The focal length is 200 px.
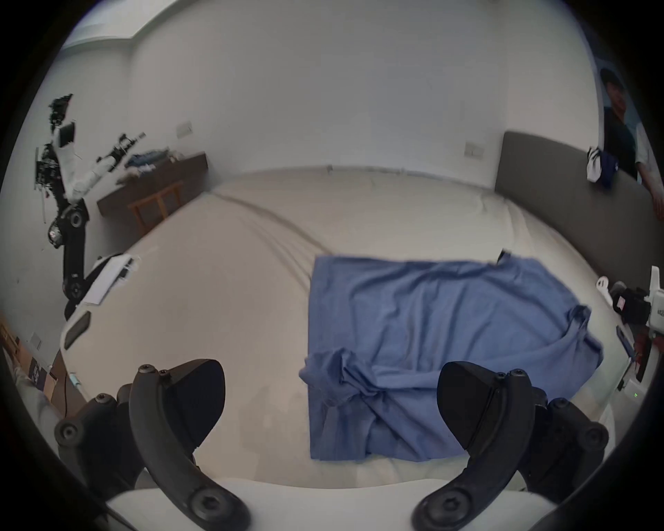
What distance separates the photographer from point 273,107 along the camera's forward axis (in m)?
0.979

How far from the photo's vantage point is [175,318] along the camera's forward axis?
28.0 centimetres

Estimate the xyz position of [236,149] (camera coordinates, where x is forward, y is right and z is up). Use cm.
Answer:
(115.8, -69.7, 84.8)

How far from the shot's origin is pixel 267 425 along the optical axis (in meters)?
0.171

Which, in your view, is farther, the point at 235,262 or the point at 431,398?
the point at 235,262

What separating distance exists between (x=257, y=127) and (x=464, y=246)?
1.385m

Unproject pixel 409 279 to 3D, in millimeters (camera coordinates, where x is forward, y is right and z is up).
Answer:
(353, 146, -25)

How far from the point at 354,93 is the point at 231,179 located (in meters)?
0.985

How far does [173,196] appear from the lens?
3.596 feet

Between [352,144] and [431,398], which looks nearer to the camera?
[431,398]

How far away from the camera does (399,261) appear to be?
0.403m

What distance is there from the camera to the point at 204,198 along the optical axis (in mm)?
849

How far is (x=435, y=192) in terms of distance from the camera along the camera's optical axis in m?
0.849

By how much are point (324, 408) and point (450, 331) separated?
0.708ft

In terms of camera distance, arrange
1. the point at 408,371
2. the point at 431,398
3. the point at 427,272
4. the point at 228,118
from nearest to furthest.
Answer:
the point at 431,398 < the point at 408,371 < the point at 427,272 < the point at 228,118

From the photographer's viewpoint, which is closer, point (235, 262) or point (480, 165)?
point (235, 262)

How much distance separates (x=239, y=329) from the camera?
27.6 centimetres

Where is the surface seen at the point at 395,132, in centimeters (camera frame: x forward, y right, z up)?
(104.9, 41.0, 87.0)

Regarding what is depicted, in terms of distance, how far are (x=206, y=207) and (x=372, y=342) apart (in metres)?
0.848

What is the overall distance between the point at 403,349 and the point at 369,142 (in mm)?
1273

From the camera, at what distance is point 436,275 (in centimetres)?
36.2

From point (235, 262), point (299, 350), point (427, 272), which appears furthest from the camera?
point (235, 262)

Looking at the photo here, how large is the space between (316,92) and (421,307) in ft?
4.383
